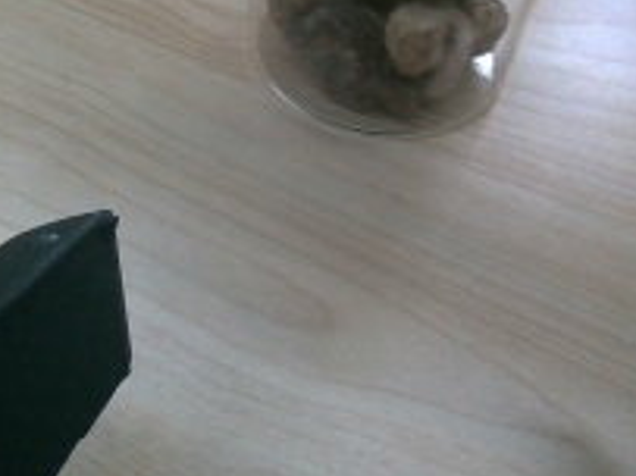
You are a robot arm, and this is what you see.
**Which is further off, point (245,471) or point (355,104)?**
point (355,104)

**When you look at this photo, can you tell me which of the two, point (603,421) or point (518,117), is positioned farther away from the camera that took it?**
point (518,117)

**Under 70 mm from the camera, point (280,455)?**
no

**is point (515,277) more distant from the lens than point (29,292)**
yes

